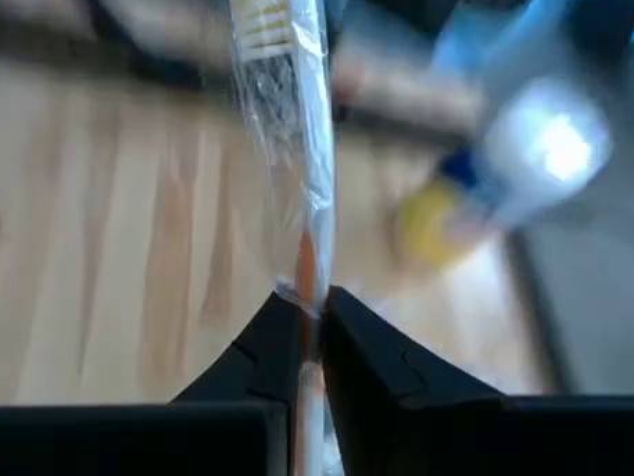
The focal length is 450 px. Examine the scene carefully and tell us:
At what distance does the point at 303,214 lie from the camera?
93mm

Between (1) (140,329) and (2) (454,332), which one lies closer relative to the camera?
(1) (140,329)

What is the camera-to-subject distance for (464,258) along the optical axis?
597 mm

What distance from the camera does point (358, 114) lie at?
0.612 meters

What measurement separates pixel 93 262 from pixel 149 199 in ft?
0.285

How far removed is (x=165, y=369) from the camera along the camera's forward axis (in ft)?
1.273

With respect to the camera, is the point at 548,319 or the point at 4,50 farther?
the point at 548,319

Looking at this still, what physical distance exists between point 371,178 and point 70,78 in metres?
0.370

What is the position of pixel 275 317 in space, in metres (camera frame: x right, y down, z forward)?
(-0.008, 0.015, 0.087)

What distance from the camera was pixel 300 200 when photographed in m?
0.093

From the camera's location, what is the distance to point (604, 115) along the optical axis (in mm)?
2632

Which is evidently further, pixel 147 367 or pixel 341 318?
pixel 147 367

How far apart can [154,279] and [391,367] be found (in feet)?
1.263

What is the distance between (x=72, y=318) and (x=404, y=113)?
493 millimetres

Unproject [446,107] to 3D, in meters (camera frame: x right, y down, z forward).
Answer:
(0.189, -0.193, 0.688)

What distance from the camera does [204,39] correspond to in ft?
1.789

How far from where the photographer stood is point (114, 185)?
438 millimetres

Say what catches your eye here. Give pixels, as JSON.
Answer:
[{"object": "wrapped toothbrush", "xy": [290, 140]}]
